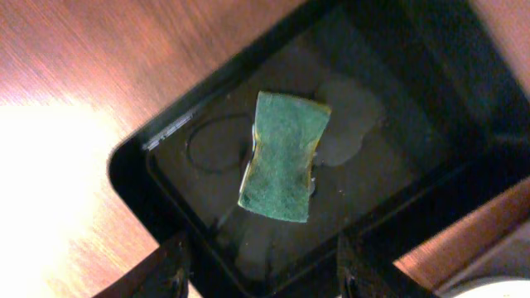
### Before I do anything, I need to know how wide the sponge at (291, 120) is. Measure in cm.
Looks like 4.4 cm.

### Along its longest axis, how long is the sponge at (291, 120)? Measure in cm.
Best guess, 9.1 cm.

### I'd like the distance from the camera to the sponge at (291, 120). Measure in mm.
The depth is 192 mm.

